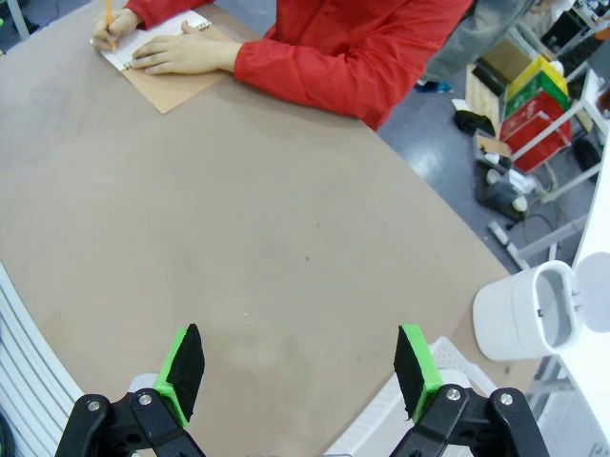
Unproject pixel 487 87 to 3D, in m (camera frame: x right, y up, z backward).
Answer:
(1.357, 1.124, -2.172)

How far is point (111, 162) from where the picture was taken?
448mm

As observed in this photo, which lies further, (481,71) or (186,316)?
(481,71)

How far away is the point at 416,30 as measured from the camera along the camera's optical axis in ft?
1.56

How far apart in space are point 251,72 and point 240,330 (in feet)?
1.26

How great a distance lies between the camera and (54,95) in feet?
1.51

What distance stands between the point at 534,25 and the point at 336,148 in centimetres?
306.7

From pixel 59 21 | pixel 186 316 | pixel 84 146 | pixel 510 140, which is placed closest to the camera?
pixel 186 316

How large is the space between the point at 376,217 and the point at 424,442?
1.506ft

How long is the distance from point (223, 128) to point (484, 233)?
1.63 m

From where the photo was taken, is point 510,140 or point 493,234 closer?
point 493,234

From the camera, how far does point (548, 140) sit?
1.65 m

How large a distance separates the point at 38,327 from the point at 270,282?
32.8 cm

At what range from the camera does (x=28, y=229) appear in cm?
38.4

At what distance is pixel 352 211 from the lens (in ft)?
1.68

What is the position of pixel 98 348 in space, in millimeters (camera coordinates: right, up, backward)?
(-260, -140, -365)

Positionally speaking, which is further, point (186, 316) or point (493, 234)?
point (493, 234)

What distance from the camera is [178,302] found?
41.1 cm

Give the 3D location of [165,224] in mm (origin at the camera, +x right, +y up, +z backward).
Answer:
(-189, 18, -440)

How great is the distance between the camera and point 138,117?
0.48 metres

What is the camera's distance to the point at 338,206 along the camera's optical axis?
1.672 feet

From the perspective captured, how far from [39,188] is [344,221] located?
46.8cm

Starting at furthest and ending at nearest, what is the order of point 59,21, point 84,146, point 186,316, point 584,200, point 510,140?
point 584,200, point 510,140, point 59,21, point 84,146, point 186,316
